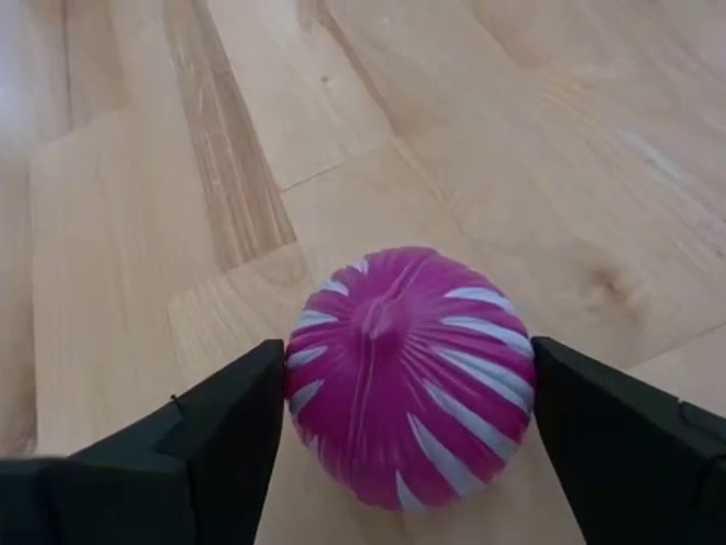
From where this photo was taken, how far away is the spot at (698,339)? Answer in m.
0.120 meters

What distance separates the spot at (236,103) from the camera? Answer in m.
0.195 meters

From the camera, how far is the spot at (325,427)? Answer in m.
0.092 meters

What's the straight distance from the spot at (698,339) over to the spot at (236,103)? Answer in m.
0.174 meters

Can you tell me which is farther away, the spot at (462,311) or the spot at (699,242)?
the spot at (699,242)

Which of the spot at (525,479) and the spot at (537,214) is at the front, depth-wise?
the spot at (525,479)

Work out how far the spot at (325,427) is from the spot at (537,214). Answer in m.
0.092 meters

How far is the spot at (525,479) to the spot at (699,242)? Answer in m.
0.079 meters

